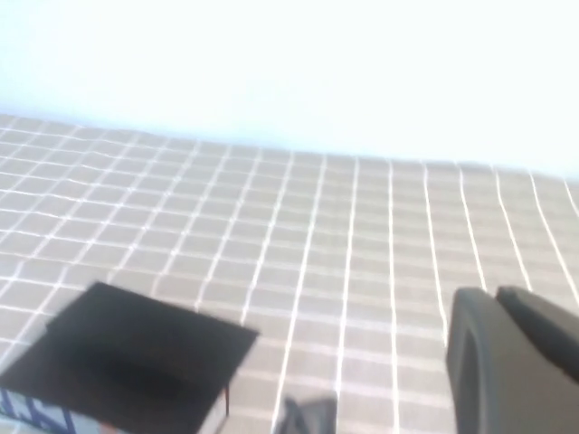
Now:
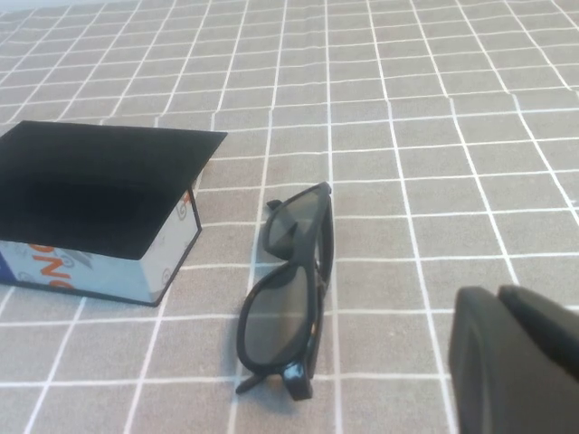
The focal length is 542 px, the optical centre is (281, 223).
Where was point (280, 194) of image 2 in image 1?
[295, 390]
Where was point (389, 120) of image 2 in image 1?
[392, 332]
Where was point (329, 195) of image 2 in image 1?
[335, 406]
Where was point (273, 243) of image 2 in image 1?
out of view
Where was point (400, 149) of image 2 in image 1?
[398, 363]
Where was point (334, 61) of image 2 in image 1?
[354, 251]
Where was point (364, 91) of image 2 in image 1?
[375, 292]
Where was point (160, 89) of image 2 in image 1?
[207, 249]
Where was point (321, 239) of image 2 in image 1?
out of view
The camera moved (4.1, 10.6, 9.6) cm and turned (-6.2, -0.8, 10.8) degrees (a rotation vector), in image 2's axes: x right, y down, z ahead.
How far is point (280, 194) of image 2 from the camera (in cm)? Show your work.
In image 1: (295, 390)
Lens distortion: small
Without the rotation = (295, 390) rotated by (6.2, 0.8, -10.8) degrees = (327, 322)
Shift in y = 322 - 194 = 128 px
Pixels from centre = 322 - 223 = 99 px
Depth = (focal length * move down - pixels from centre * move ahead) / shift = (542 * 10.6 - 99 * 9.6) / 128 = (5745.2 - 950.4) / 128 = 4794.8 / 128 = 37.5 cm
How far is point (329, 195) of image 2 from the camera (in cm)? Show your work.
In image 1: (335, 406)
Lens distortion: small
Without the rotation = (335, 406) rotated by (6.2, 0.8, -10.8) degrees = (368, 330)
Shift in y = 330 - 195 = 135 px
Pixels from centre = 330 - 223 = 107 px
Depth = (focal length * move down - pixels from centre * move ahead) / shift = (542 * 10.6 - 107 * 9.6) / 135 = (5745.2 - 1027.2) / 135 = 4718 / 135 = 34.9 cm
